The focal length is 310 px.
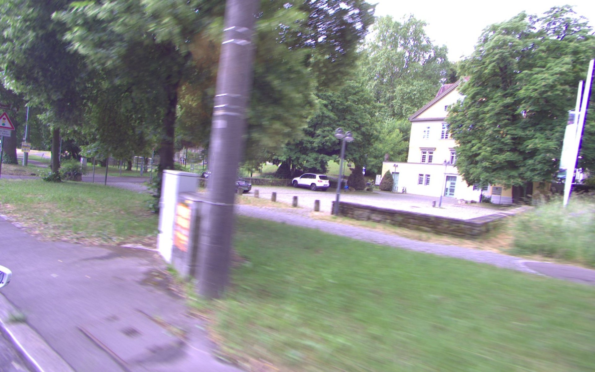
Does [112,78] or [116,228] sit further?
[116,228]

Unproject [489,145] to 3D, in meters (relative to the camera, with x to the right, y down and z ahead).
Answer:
(16.18, -4.00, 25.95)

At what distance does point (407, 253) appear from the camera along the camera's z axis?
7156mm

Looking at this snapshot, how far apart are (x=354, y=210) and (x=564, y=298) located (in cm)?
874

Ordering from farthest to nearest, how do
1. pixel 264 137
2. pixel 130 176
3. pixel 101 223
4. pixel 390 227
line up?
1. pixel 130 176
2. pixel 390 227
3. pixel 101 223
4. pixel 264 137

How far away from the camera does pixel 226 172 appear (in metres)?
3.31

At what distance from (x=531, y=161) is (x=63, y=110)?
29.5 meters

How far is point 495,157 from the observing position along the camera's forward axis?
24.8 m

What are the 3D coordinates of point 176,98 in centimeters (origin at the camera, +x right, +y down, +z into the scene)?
(-340, -255, 847)

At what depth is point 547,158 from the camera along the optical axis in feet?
74.4

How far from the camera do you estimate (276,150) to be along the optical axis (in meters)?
6.15

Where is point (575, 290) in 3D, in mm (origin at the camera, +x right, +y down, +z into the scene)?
(4623, 1543, 5105)

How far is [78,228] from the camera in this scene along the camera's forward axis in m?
5.88

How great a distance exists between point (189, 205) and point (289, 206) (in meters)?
11.7

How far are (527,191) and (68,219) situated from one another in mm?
38585

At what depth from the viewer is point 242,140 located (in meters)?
3.38

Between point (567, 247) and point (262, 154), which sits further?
point (567, 247)

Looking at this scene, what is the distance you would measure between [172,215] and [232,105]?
2.11 metres

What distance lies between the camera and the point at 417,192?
45.3 meters

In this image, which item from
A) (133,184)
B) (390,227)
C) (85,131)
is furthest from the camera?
(133,184)

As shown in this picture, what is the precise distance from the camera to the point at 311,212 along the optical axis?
14.3 m

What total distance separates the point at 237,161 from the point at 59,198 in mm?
9340

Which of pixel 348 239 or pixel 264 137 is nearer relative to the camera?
pixel 264 137
